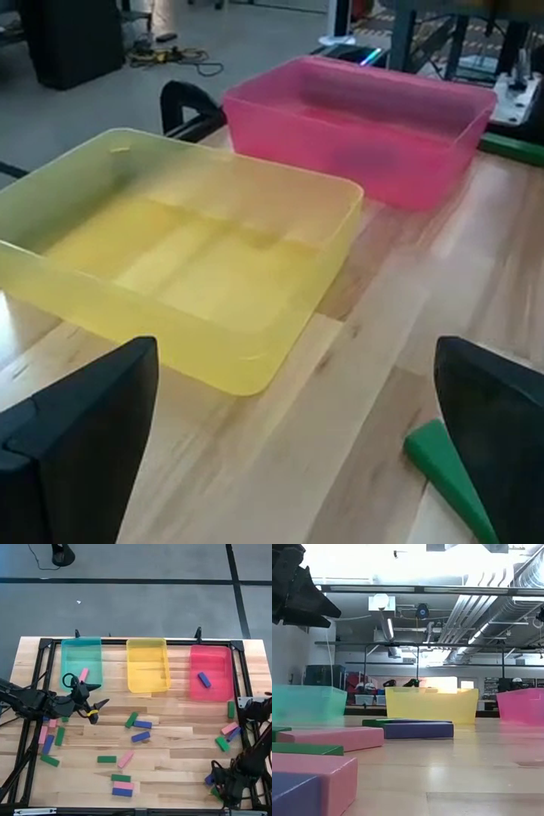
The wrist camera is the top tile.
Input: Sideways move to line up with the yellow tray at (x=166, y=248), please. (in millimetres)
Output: left 90 mm
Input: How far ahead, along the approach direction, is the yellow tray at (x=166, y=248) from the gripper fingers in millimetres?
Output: 314 mm
